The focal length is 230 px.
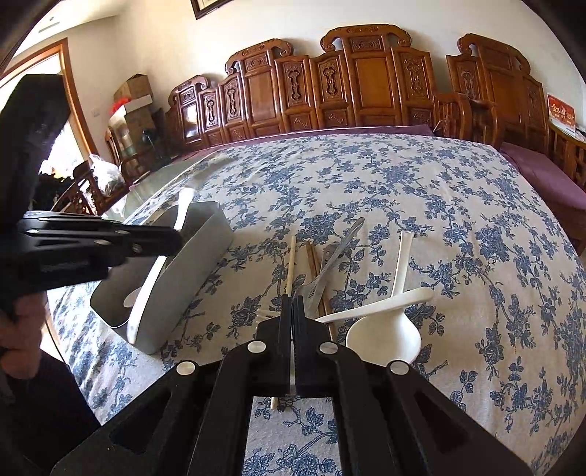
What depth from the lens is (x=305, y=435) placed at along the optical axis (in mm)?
114

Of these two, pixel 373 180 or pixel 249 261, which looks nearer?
pixel 249 261

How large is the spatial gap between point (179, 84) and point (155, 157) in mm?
674

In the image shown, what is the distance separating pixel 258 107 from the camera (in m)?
1.265

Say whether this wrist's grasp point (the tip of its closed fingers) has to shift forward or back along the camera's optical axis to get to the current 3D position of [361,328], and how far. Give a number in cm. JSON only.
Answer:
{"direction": "forward", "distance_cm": 2.8}

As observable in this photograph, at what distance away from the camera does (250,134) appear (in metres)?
1.383

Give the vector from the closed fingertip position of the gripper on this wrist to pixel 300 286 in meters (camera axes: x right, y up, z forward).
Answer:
(0.008, -0.002, 0.089)

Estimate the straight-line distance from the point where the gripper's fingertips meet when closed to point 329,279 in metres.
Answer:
0.095

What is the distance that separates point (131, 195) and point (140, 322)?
823 mm

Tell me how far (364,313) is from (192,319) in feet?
0.557

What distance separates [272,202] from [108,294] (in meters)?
0.287

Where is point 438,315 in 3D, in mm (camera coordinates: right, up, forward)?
(124, -58, 156)

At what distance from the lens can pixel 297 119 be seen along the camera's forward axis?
120.9 centimetres

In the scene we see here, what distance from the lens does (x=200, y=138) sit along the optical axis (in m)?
1.564

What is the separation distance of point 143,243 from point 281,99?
139.6 cm

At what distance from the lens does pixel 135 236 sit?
114 mm

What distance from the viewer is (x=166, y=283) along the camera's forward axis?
198 millimetres

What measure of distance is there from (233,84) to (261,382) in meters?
1.705

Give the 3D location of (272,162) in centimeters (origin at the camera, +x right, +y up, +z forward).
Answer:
(-4.7, 20.3, 51.6)

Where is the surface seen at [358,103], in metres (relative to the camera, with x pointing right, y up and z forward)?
(0.368, 0.787, 1.019)

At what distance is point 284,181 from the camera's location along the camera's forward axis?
1.357 feet

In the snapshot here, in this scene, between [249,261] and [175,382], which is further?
[249,261]

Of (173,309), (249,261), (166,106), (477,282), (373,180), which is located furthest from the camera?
(166,106)

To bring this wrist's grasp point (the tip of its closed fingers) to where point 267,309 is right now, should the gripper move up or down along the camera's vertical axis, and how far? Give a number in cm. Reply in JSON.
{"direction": "down", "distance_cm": 2.2}

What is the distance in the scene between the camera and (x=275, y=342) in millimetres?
85

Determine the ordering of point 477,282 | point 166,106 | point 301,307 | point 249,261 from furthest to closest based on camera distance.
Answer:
point 166,106, point 249,261, point 477,282, point 301,307

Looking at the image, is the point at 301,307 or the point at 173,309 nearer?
the point at 301,307
